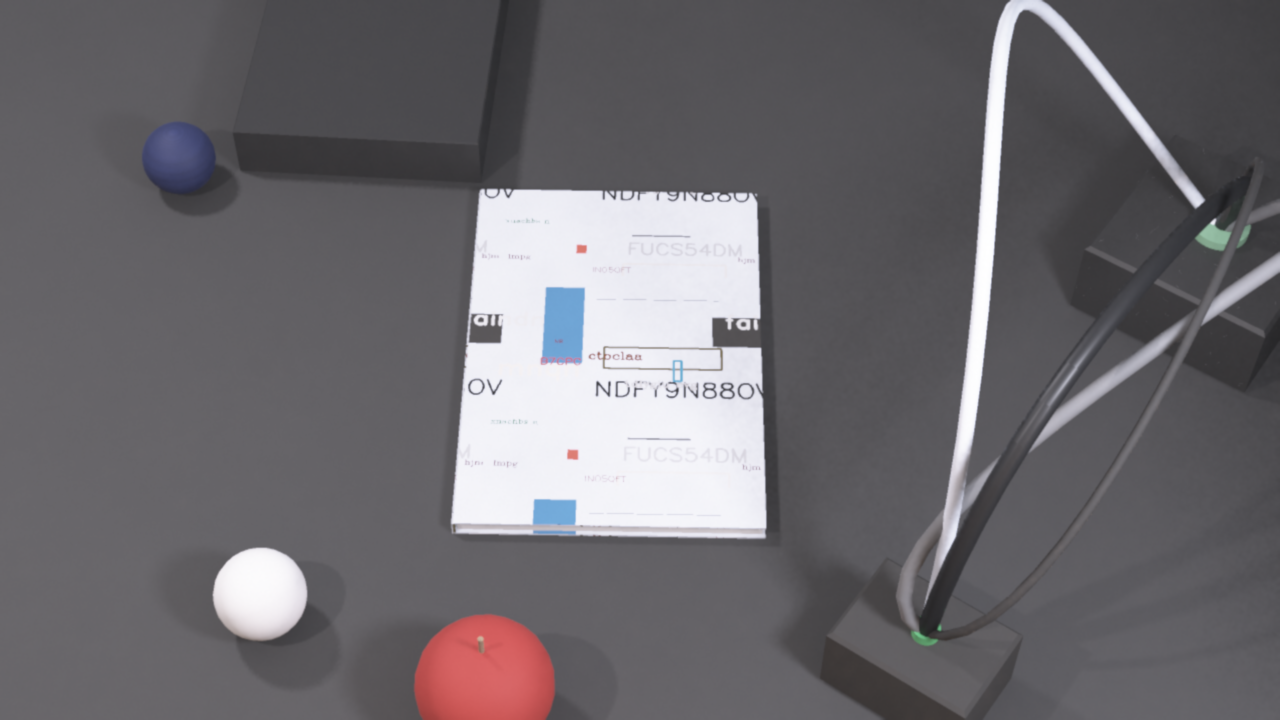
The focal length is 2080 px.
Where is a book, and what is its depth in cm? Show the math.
Location: (613, 367)
Opposite edges: (465, 361), (761, 366)
Apparent size = sqrt((761 - 465)^2 + (366 - 361)^2) = 296 px
Real size ≈ 15.2 cm
Depth = focal length * real size / apparent size = 2080 * 15.2 / 296 = 106.8 cm
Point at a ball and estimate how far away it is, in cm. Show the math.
Location: (178, 157)
Opposite edges: (142, 158), (215, 158)
Apparent size = 215 - 142 = 73 px
Real size ≈ 3.9 cm
Depth = focal length * real size / apparent size = 2080 * 3.9 / 73 = 111.1 cm
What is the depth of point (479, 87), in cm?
116.8
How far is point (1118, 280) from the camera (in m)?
1.075
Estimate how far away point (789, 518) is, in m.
1.024
